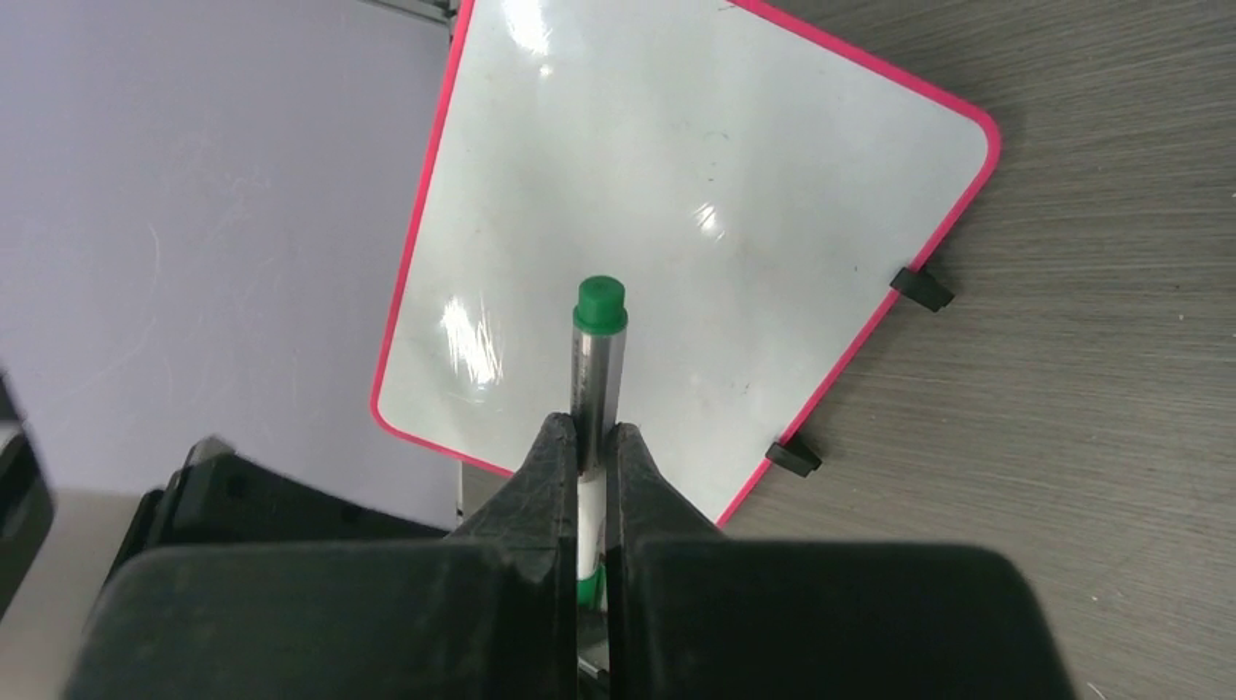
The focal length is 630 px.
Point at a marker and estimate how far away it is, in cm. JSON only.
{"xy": [598, 343], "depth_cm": 12.3}
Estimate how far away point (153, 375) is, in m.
0.628
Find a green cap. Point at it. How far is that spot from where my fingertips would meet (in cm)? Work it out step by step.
Where the fingertips would meet: pixel (597, 434), depth ≈ 14.9 cm
Green cap: pixel (602, 292), depth ≈ 11.8 cm
Ahead = object depth − fingertip depth = 11.8 − 14.9 = -3.1 cm
Right of the fingertips ≈ 0.2 cm
Down from the fingertips ≈ -3.0 cm
Straight-line distance = √(ahead² + right² + down²) = √((-3.1)² + 0.2² + (-3.0)²) = 4.3 cm
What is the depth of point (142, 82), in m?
0.591
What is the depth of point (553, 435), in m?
0.129
